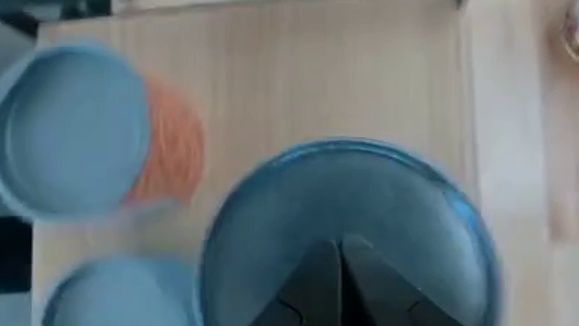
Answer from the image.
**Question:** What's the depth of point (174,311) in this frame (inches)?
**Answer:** Somewhere near 7.4 in.

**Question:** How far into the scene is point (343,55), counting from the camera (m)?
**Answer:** Depth: 0.214 m.

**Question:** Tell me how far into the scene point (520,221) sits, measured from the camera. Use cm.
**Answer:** Roughly 33.3 cm.

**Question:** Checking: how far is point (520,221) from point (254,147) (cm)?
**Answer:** Around 21.4 cm, point to point.

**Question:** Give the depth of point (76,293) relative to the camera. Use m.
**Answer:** Its depth is about 0.194 m.

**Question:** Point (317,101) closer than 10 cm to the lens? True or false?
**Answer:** false

